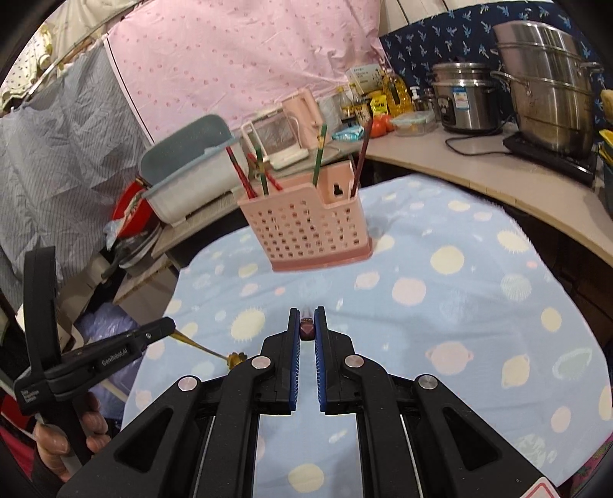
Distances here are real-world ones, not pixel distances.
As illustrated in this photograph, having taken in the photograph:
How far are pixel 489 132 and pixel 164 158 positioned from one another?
48.70 inches

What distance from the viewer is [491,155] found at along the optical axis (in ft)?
1.438

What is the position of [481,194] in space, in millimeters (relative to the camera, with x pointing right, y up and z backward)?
(375, 137, -402)

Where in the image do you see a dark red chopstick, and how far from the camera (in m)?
(307, 330), 0.115 m

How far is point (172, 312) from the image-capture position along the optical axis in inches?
18.04

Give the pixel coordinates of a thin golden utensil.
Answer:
(207, 348)

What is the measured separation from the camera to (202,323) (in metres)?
0.395

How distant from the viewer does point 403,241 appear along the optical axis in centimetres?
37.4

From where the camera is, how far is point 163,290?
79.3cm

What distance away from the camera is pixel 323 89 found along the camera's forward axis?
95.8 centimetres

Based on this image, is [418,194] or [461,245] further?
[418,194]

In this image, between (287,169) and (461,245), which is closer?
(461,245)

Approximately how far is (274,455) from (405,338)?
0.196 metres

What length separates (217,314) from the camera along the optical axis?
1.318 feet

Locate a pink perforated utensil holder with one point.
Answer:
(307, 230)

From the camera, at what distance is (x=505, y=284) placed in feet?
0.757

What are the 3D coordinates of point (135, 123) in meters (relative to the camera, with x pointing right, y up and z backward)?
(-0.755, 0.588, -0.703)

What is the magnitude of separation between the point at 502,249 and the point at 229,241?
0.627m

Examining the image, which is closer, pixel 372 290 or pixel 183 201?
pixel 372 290

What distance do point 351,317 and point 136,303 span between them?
0.902m
